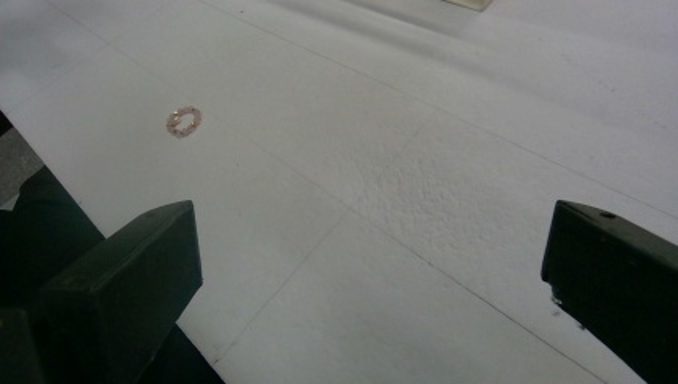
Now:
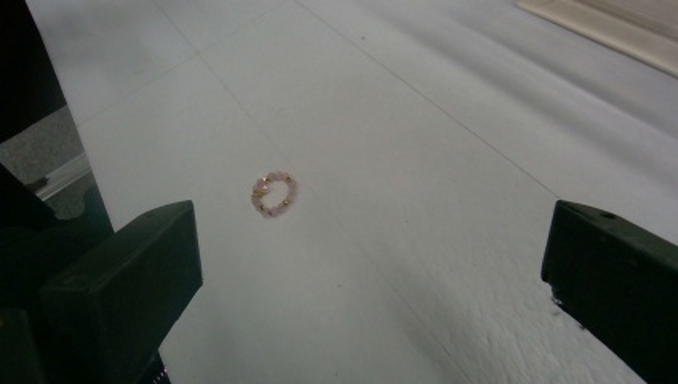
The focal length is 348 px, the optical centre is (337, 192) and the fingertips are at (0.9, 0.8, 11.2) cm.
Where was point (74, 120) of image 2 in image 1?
[2, 111]
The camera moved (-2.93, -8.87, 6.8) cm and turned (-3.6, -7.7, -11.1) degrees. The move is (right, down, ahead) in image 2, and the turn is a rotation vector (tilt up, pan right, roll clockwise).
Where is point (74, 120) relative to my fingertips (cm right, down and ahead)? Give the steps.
Match in image 1: (2, 111)
Lens distortion: small
Without the rotation = (2, 111) rotated by (3.6, 7.7, 11.1) degrees = (97, 44)
Parallax in y = 44 - 120 = -76 px
Pixels from centre = 44 - 192 = -148 px
Depth = (focal length * move down - pixels from centre * move ahead) / parallax = (348 * (-8.87) - (-148) * 6.8) / (-76) = (-3086.76 - (-1006.4)) / (-76) = -2080.36 / (-76) = 27.4 cm
Right of the camera ≈ -21.0 cm
Down from the camera ≈ -5.7 cm
Offset = (right, down, depth) - fingertips = (-21.0, -5.7, 27.4) - (0.9, 0.8, 11.2) = (-21.9, -6.5, 16.2) cm
If I closed now, would that point be between the fingertips? no
